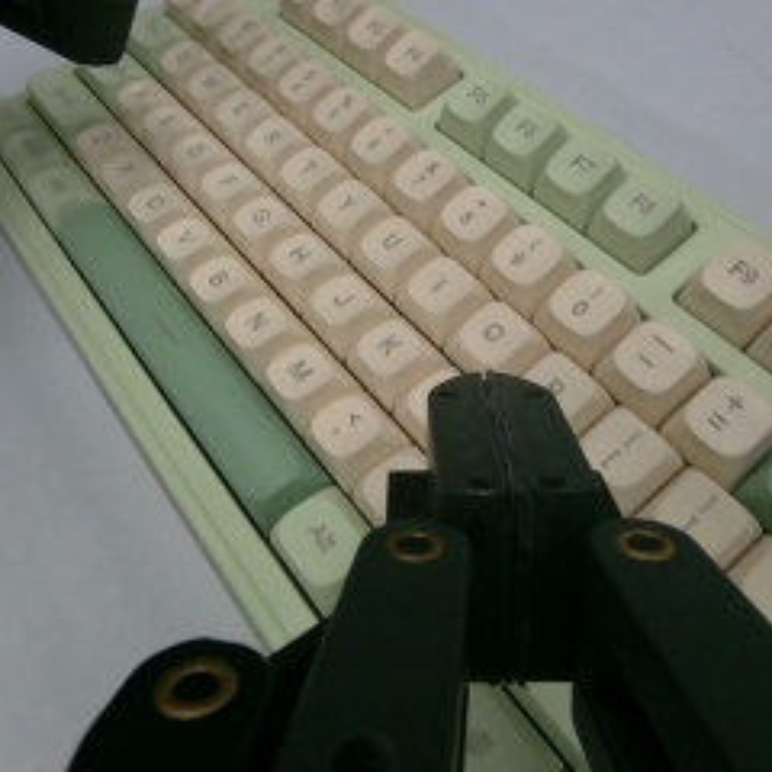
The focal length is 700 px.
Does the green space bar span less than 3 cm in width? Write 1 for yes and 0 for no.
1
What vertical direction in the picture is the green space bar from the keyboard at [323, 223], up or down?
down
